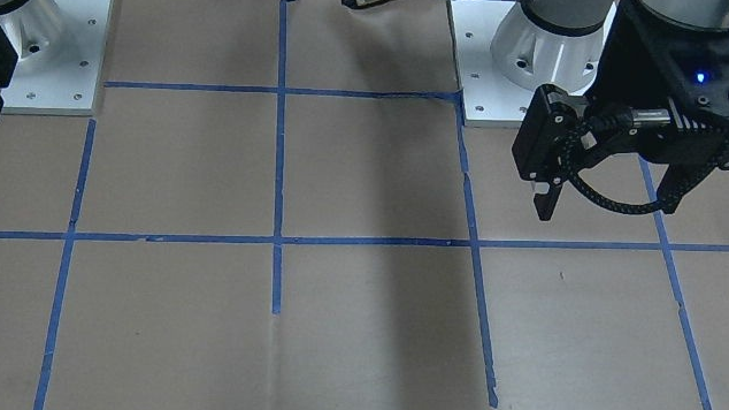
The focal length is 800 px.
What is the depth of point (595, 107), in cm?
49.4
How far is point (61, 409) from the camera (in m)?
0.854
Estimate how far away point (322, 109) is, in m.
1.081
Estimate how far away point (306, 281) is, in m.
0.944
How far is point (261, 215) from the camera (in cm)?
99.0
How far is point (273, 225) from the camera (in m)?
0.984
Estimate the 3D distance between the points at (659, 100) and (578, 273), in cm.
52.1
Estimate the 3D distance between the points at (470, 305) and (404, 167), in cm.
21.5
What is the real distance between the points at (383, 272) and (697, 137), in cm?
56.4
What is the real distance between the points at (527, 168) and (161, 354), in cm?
50.7
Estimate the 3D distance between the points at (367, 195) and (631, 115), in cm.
53.2
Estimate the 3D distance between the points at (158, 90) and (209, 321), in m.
0.370
